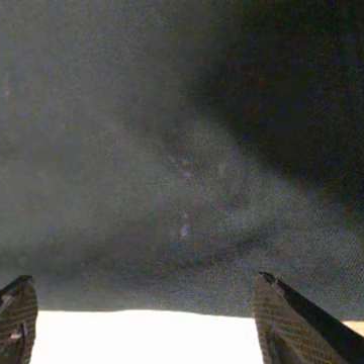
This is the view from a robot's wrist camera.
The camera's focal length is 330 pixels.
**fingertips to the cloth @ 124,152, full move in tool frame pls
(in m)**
0.009m to the left; 0.020m up; 0.071m forward

